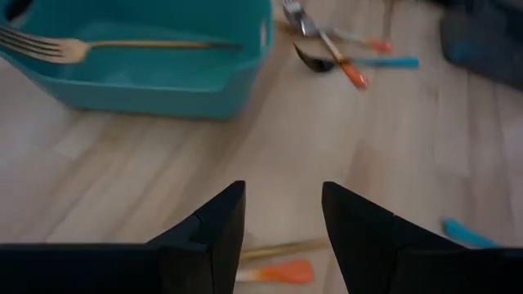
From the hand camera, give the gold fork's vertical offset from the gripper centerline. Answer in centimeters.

5.8 centimetres up.

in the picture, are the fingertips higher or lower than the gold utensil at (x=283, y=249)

Higher.

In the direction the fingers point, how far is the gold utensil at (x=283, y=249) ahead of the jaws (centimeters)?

7.9 centimetres.

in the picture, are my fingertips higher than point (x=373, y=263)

Yes.

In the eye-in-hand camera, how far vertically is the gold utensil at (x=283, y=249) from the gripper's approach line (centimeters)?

9.5 centimetres down.

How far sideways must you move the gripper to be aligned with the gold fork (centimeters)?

17.1 centimetres to the left.

